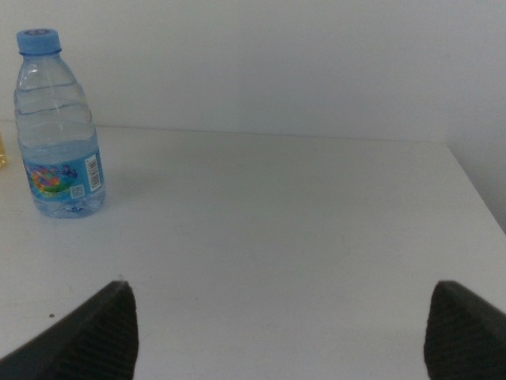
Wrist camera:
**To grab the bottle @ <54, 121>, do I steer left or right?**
left

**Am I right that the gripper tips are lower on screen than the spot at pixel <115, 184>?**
yes

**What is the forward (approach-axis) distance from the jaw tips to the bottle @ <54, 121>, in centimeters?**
29 cm

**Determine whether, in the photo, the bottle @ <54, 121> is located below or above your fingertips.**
above

